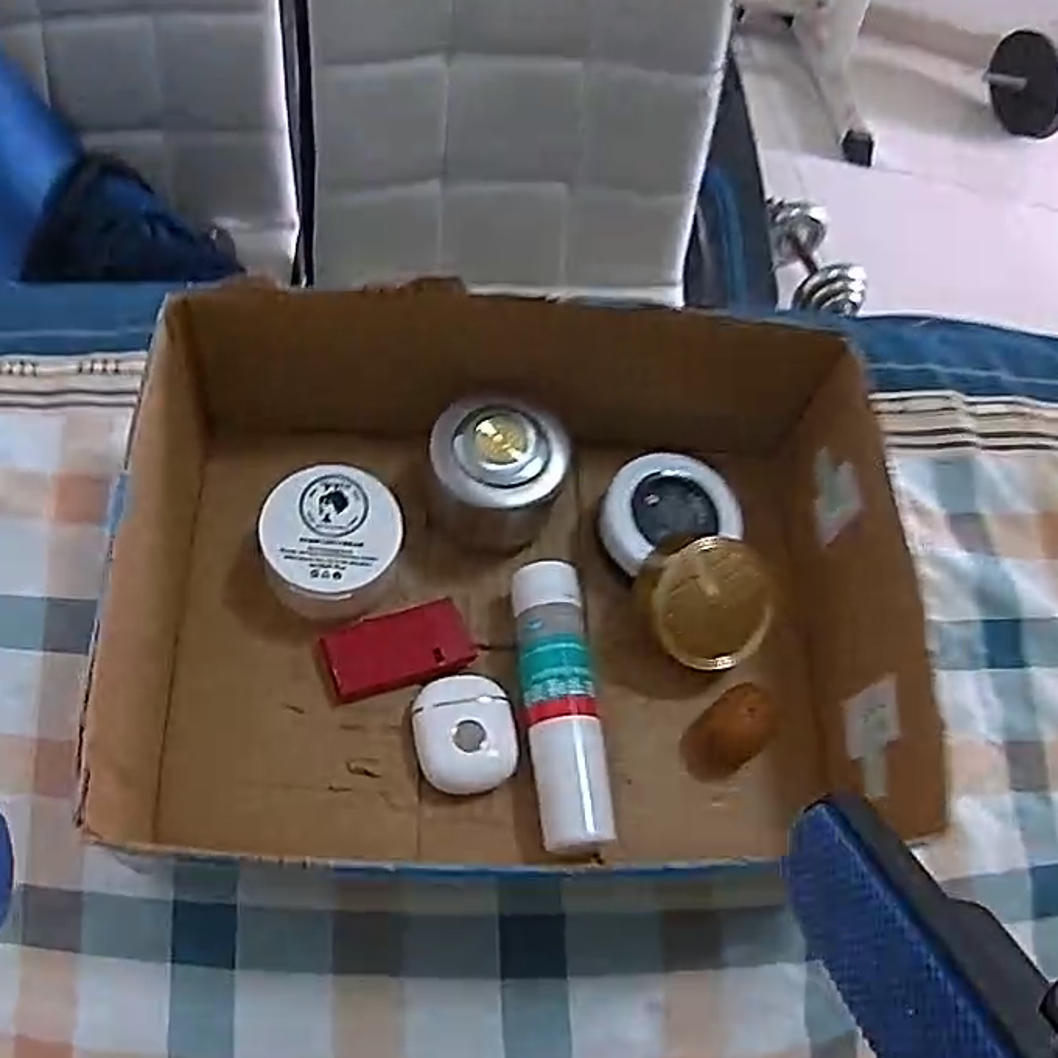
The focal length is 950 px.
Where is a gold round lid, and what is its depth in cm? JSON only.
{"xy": [705, 602], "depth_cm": 43.0}
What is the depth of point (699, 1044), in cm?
36.9
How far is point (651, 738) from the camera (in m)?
0.44
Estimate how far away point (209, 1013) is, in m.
0.37
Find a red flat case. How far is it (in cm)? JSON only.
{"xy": [394, 649], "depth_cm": 45.3}
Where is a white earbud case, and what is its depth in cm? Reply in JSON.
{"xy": [461, 735], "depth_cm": 42.6}
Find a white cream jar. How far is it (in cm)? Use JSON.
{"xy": [332, 525], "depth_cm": 44.9}
